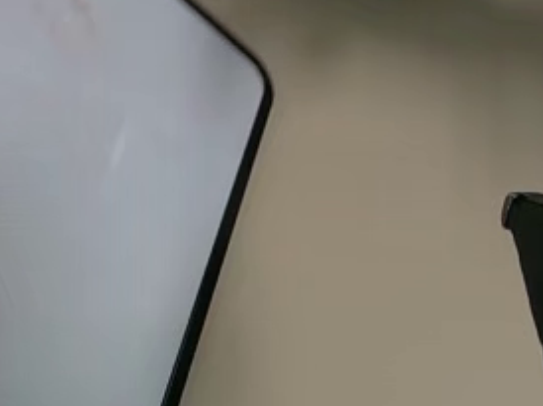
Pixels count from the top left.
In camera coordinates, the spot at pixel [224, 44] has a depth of 28 centimetres.
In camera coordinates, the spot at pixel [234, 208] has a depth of 25 centimetres.
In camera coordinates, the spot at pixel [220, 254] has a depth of 24 centimetres.
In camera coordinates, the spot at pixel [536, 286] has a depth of 10 centimetres.
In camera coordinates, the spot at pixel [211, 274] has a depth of 23 centimetres.
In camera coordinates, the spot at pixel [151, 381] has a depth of 20 centimetres.
